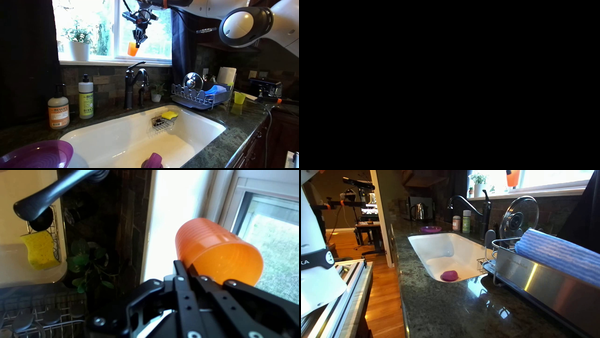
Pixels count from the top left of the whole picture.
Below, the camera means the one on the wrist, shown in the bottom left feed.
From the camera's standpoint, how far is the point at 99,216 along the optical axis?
48.4 centimetres

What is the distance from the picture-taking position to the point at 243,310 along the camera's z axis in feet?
0.285

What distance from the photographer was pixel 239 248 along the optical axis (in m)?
0.175

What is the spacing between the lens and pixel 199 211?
0.271 metres

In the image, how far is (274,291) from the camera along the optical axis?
0.853ft

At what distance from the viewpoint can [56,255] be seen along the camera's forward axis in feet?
1.768

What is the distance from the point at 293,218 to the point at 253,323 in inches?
8.86

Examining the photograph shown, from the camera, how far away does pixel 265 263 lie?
0.271 metres

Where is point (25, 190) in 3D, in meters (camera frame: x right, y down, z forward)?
(-0.411, -0.211, 0.562)

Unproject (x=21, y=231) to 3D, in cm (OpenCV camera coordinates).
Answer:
(-45.9, -8.1, 60.9)

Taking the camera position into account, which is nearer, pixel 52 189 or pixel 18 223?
pixel 52 189

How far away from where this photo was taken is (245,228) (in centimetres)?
28.5

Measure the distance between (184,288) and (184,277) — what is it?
0.81 inches

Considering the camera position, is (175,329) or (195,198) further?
(195,198)

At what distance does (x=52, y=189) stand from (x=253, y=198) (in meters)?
0.275

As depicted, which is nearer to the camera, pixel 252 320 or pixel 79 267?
pixel 252 320

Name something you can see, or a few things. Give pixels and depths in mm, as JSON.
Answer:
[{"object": "orange cup", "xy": [201, 233], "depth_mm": 170}]

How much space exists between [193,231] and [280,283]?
0.579 ft
